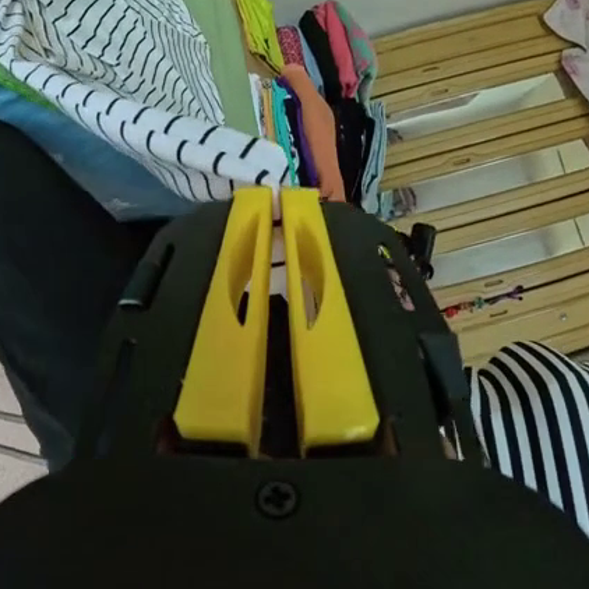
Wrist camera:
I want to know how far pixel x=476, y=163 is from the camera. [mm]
Estimated at 1526 mm.
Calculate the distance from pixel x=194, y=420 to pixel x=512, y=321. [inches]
About 69 in apart.
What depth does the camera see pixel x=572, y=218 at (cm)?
Somewhere near 145 cm.
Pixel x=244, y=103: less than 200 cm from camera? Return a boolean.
true
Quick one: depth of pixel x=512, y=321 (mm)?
Estimated at 1542 mm.
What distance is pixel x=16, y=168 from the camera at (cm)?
About 22 cm.
